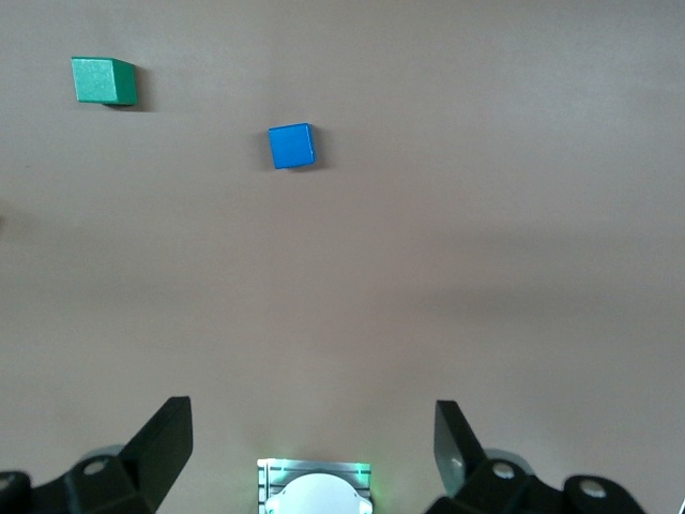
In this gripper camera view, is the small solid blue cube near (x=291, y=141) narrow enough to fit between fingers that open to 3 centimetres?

Nope

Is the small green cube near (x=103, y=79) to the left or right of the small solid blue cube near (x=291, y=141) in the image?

left

